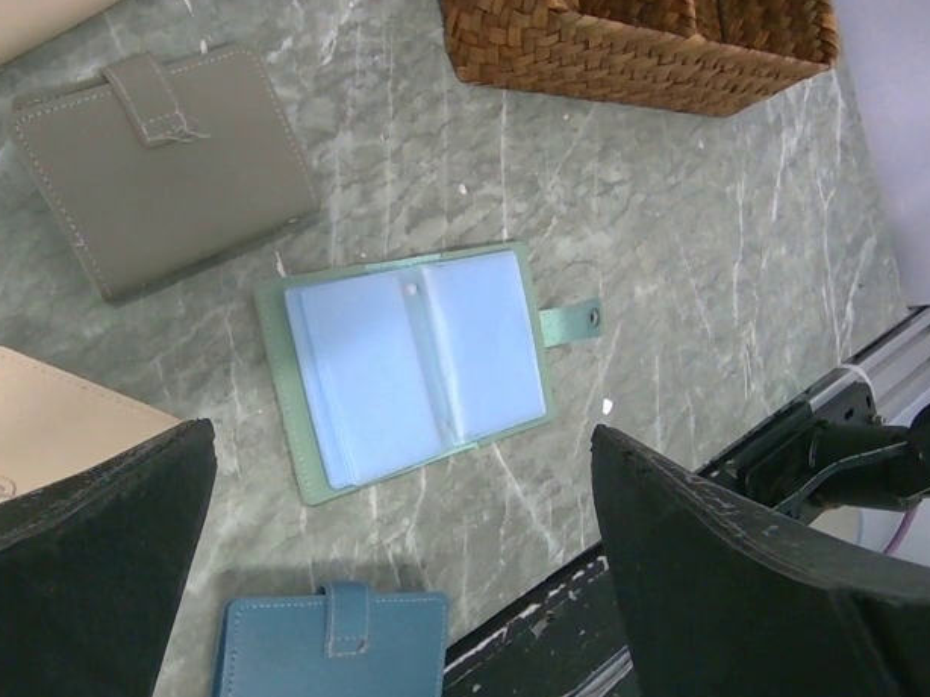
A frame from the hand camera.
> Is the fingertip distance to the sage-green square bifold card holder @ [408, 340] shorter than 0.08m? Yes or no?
no
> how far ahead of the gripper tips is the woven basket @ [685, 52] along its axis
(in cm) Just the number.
28
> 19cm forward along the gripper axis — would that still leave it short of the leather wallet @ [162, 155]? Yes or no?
no
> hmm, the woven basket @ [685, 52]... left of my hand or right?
right
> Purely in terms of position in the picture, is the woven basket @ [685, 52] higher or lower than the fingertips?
higher
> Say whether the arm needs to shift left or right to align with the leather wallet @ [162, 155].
left
